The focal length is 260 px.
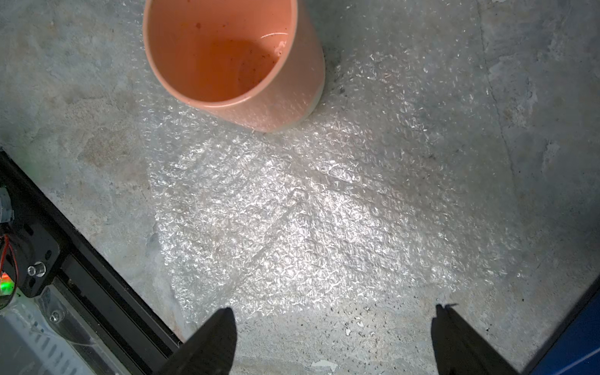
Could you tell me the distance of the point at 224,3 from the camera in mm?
178

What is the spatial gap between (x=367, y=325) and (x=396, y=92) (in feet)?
0.610

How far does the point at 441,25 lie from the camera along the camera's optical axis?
191 millimetres

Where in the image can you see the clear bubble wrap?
(312, 206)

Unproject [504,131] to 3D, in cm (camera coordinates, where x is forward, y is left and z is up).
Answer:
(18.2, -15.9, 4.1)

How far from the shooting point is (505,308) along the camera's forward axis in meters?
0.188

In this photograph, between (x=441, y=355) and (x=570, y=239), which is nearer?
(x=441, y=355)

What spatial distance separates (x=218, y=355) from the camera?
0.298 ft

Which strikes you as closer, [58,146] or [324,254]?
[324,254]

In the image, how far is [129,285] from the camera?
0.286m

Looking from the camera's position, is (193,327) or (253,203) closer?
(253,203)

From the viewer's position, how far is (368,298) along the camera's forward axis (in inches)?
8.54

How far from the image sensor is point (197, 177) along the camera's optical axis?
0.842ft

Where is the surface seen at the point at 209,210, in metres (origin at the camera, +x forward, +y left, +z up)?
(0.255, 0.084, -0.019)

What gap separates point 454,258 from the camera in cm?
19.7

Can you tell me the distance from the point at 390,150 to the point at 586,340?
0.570ft

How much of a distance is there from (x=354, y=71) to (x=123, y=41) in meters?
0.233

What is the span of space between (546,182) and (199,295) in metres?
0.311
